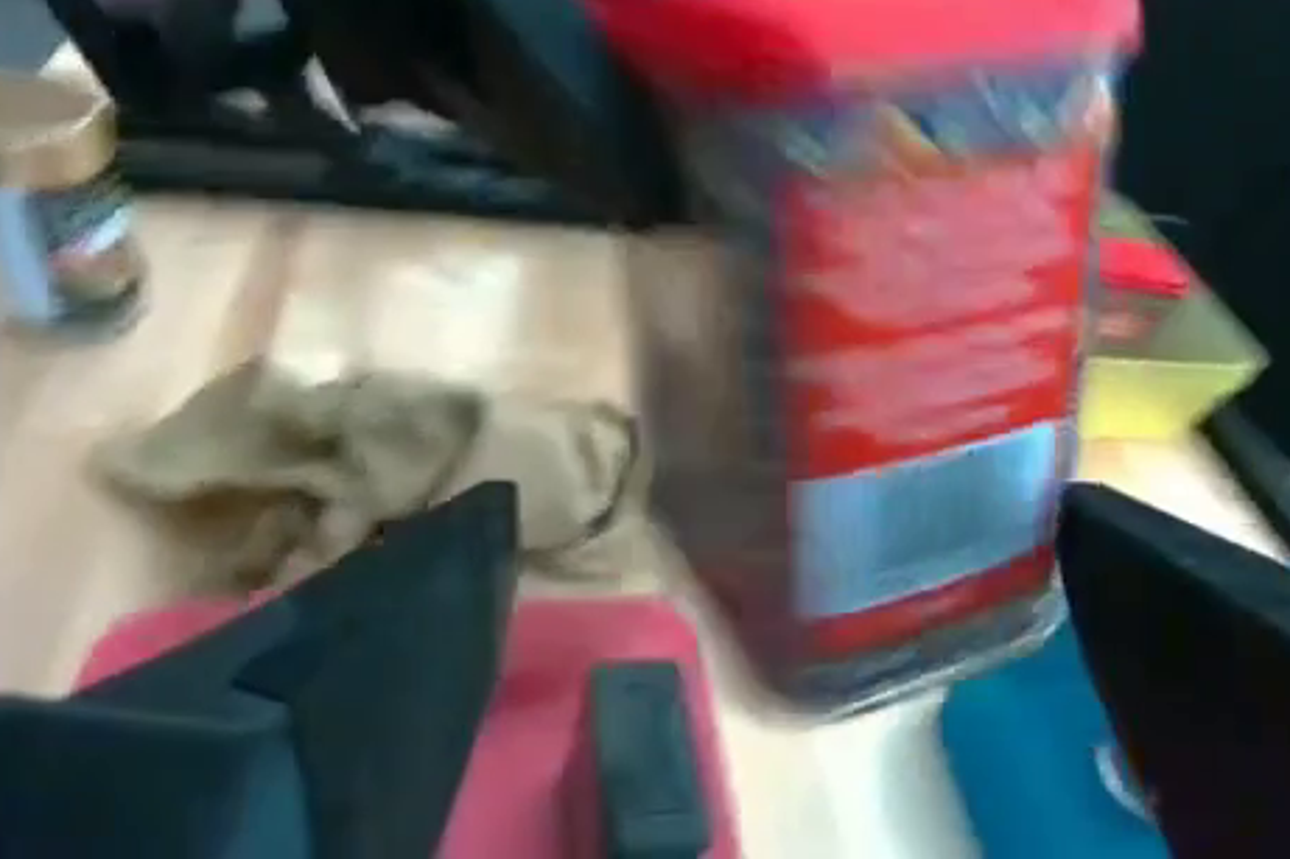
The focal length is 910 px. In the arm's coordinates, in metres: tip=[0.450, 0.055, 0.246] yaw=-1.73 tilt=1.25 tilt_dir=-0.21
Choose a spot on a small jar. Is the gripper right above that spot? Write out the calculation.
Small jar: at (20, 130)
Spot straight below the gripper: (785, 513)
Error right in the image: about -0.274 m
Error up in the image: about 0.267 m
Image right, in the arm's axes = (cos(yaw), sin(yaw)) = (cos(-1.73), sin(-1.73)) = (-0.159, -0.987)
Image up, in the arm's axes = (-sin(yaw), cos(yaw)) = (0.987, -0.159)
Move = error right * image right + error up * image up = -0.274 * (-0.159, -0.987) + 0.267 * (0.987, -0.159) = (0.307, 0.228) m
Target = tip + move = (0.450, 0.055) + (0.307, 0.228) = (0.757, 0.283) m
Length of the move = sqrt(0.307^2 + 0.228^2) = 0.382 m
Lined up (within 0.02 m)? 0.382 >= 0.02, so no
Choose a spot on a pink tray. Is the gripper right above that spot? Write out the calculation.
Pink tray: at (569, 633)
Spot straight below the gripper: (785, 513)
Error right in the image: about -0.029 m
Error up in the image: about 0.110 m (measured in the arm's xy plane; from this camera angle, the point appears below the landing spot)
Image right, in the arm's axes = (cos(yaw), sin(yaw)) = (cos(-1.73), sin(-1.73)) = (-0.159, -0.987)
Image up, in the arm's axes = (-sin(yaw), cos(yaw)) = (0.987, -0.159)
Move = error right * image right + error up * image up = -0.029 * (-0.159, -0.987) + 0.110 * (0.987, -0.159) = (0.113, 0.011) m
Target = tip + move = (0.450, 0.055) + (0.113, 0.011) = (0.563, 0.066) m
Length of the move = sqrt(0.113^2 + 0.011^2) = 0.114 m
Lined up (within 0.02 m)? 0.114 >= 0.02, so no
